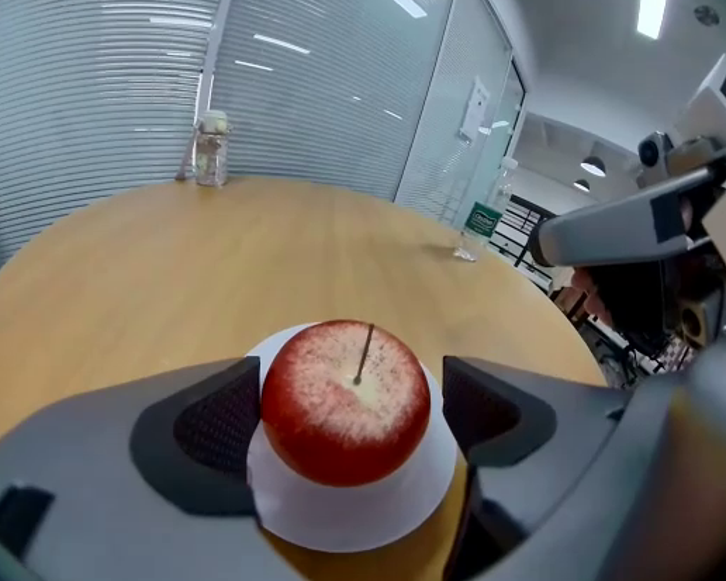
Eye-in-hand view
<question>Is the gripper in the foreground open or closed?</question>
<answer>The gripper is open, with its fingers apart on either side of the fruit.</answer>
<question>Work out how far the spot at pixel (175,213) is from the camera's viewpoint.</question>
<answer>Around 264 mm.</answer>
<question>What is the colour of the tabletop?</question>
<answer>The tabletop is a light wood brown.</answer>
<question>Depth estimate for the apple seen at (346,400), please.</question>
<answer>It's about 76 mm away.</answer>
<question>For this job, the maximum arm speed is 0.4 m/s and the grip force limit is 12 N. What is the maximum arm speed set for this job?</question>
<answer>0.4 m/s</answer>
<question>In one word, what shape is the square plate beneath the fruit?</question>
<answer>Round</answer>
